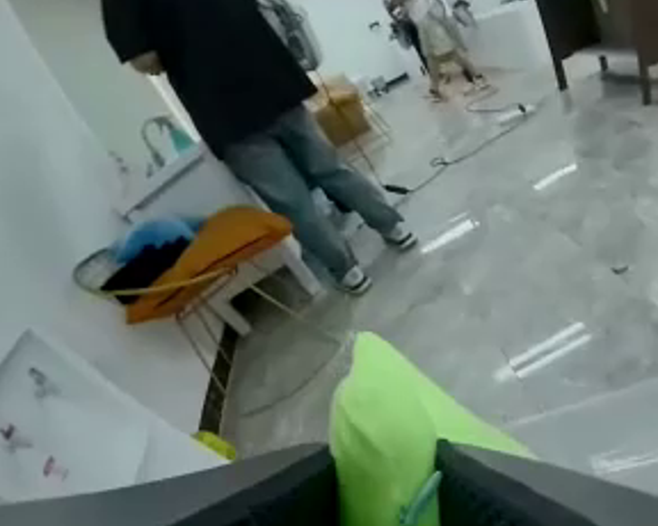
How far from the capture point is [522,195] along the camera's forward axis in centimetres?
133.5

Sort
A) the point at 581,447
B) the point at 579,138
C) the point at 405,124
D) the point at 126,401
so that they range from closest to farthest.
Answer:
the point at 581,447 < the point at 126,401 < the point at 579,138 < the point at 405,124

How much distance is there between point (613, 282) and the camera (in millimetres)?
780

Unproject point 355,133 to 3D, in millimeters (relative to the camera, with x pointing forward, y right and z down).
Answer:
(3426, 244, -1319)

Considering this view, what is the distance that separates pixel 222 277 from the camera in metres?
1.063

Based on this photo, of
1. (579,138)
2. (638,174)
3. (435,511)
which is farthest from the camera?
(579,138)

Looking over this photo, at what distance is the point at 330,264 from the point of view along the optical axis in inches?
53.99

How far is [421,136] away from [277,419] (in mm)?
2348

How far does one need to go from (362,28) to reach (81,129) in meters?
4.828

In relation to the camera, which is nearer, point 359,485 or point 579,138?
point 359,485

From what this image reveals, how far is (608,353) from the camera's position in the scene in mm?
655

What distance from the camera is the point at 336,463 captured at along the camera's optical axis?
0.322 ft

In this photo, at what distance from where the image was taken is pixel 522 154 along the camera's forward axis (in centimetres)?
160.0

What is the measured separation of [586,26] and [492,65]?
1.753 meters

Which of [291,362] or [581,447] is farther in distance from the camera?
[291,362]

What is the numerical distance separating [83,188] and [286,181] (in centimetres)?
81.4

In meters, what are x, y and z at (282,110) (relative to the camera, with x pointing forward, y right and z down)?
(1.074, -0.159, -0.485)

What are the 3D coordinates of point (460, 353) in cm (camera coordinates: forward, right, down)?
(93.1, 37.4, 26.3)

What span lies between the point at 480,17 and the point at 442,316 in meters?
3.706

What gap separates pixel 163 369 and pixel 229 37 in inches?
43.64

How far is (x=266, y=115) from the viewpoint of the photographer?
105.6 centimetres

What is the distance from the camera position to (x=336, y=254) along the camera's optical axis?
4.443ft

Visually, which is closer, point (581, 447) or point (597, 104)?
point (581, 447)
